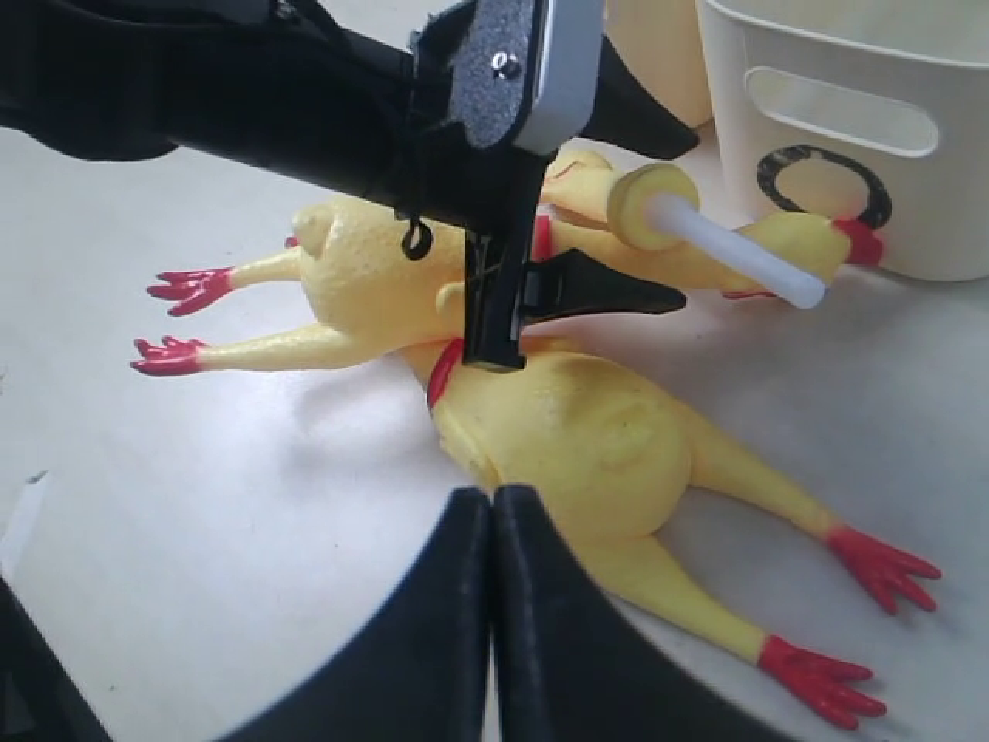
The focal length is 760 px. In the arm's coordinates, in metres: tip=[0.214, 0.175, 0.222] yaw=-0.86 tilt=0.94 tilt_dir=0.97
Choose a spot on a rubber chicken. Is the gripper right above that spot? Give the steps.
Rubber chicken: pixel (609, 449)
Where the gripper would land: (665, 704)
Error right in the image ≈ -0.004 m
Error up in the image ≈ 0.083 m
Image right, in the arm's axes = (cos(yaw), sin(yaw)) = (cos(-0.86), sin(-0.86)) = (0.652, -0.758)
Image up, in the arm's axes = (-sin(yaw), cos(yaw)) = (0.758, 0.652)
Move = error right × image right + error up × image up = -0.004 × (0.652, -0.758) + 0.083 × (0.758, 0.652) = (0.060, 0.057) m
Goal = tip + move = (0.214, 0.175) + (0.060, 0.057) = (0.274, 0.232) m
Distance to move = √(0.060² + 0.057²) = 0.083 m
Lined up (within 0.02 m)? 0.083 ≥ 0.02, so no
